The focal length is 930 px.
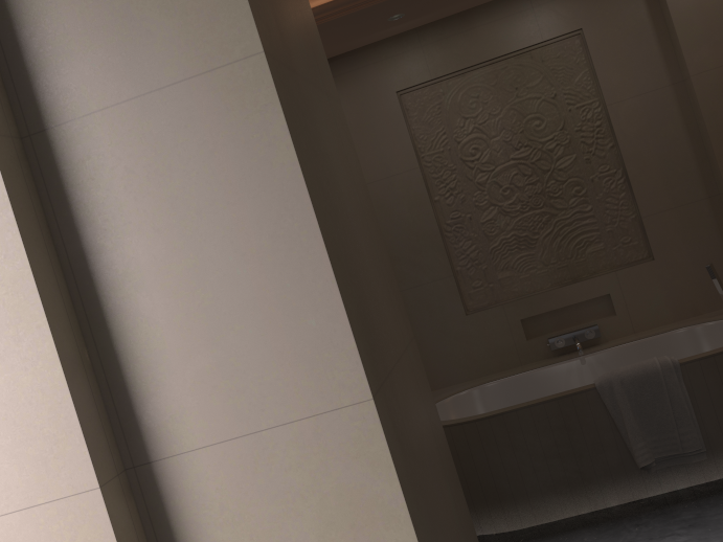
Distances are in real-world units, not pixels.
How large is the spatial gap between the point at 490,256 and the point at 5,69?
12.6 feet

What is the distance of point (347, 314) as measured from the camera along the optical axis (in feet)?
5.33

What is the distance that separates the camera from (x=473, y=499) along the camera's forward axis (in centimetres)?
430

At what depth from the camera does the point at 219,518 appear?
1674 mm

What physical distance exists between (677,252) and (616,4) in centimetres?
139

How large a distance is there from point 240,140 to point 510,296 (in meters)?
3.78

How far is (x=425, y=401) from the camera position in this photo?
7.36ft

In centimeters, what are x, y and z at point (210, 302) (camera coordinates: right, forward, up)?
(-27, 165, -6)

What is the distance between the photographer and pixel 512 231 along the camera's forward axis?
5.22 m

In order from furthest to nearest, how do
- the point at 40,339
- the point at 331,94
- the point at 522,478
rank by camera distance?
the point at 522,478, the point at 331,94, the point at 40,339

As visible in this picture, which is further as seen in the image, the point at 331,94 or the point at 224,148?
the point at 331,94

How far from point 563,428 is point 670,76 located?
6.85 ft

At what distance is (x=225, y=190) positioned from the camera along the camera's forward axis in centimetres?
163

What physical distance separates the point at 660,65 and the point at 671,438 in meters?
2.09

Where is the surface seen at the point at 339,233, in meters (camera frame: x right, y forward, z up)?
(-0.04, 1.79, 0.07)

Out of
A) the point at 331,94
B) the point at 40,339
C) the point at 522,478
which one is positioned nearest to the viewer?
the point at 40,339

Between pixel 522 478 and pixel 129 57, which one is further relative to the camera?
pixel 522 478

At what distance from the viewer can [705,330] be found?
16.0ft

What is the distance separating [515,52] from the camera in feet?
16.8

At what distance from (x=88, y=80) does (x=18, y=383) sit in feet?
1.80

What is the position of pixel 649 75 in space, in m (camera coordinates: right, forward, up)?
(1.56, 5.03, 1.06)

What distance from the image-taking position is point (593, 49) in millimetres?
5058

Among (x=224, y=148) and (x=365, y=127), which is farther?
(x=365, y=127)
